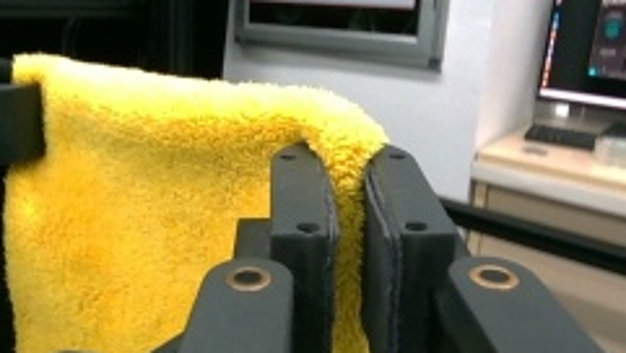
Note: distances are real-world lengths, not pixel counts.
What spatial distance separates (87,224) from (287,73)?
140.9cm

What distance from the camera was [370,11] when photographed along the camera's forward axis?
135.5 cm

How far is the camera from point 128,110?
157 mm

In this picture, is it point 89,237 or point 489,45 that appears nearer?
point 89,237

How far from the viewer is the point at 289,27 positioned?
149.8 cm

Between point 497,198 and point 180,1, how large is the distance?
2.918 feet

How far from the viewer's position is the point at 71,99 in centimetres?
16.6

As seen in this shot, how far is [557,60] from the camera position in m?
1.553

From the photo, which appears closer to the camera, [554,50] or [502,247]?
[502,247]

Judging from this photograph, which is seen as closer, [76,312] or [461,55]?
[76,312]

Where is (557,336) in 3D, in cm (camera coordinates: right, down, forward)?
(2.5, 1.6, 6.0)

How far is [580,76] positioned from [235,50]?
95.7cm

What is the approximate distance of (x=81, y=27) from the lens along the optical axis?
4.358 feet

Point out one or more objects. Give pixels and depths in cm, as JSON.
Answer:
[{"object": "towel", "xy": [157, 219], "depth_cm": 16.5}]

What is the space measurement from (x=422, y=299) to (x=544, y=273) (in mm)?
1356

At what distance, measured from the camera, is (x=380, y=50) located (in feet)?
4.461

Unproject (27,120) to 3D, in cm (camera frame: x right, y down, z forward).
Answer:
(-8.7, -1.7, 16.7)

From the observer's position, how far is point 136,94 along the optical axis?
158mm
